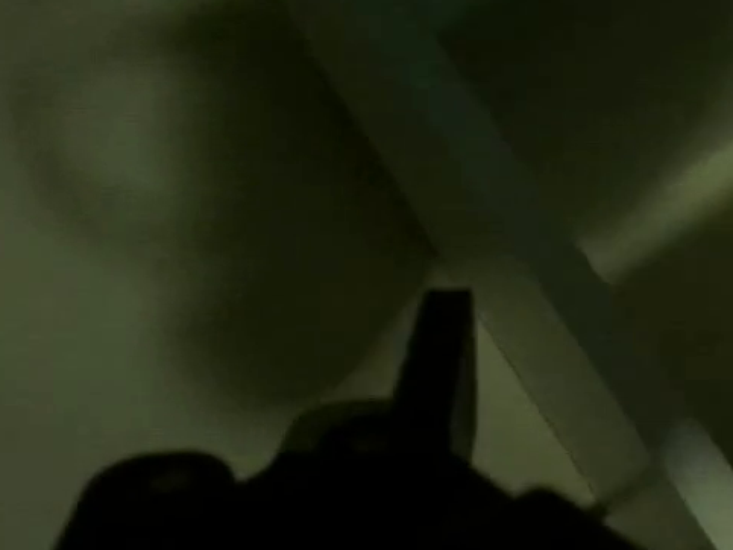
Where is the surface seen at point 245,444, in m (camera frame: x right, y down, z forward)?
(-0.063, 0.091, 0.641)

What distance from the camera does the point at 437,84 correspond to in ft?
0.834

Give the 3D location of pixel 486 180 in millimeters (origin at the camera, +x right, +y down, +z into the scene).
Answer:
(27, -21, 251)

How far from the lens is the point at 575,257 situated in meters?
0.247

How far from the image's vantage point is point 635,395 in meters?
0.239

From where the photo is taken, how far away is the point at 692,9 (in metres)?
0.366

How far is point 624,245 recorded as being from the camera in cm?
63.0

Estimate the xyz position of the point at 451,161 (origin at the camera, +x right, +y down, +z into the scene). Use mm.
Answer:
(20, -26, 259)

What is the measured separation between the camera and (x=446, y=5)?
264 millimetres

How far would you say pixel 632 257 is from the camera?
630mm

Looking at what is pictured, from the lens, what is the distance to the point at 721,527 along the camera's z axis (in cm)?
23.3

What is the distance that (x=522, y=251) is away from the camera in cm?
24.8
